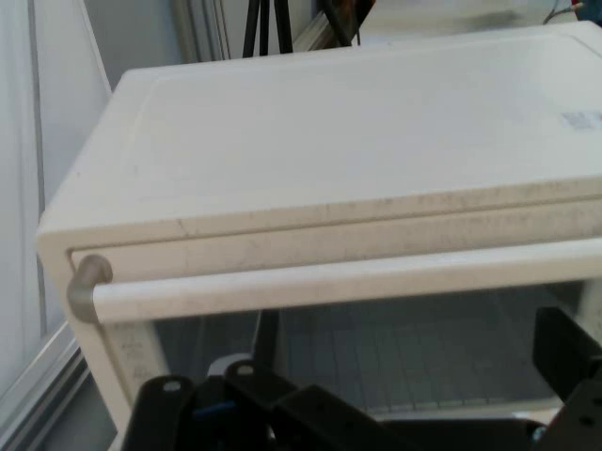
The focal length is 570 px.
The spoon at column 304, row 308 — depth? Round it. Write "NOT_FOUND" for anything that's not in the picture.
NOT_FOUND

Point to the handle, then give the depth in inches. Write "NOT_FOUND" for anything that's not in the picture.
column 330, row 279, 13in

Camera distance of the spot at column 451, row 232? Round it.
Approximately 15in.

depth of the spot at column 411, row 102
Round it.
About 19in from the camera.

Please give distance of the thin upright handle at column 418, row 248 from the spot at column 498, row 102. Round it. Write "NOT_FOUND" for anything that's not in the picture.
NOT_FOUND

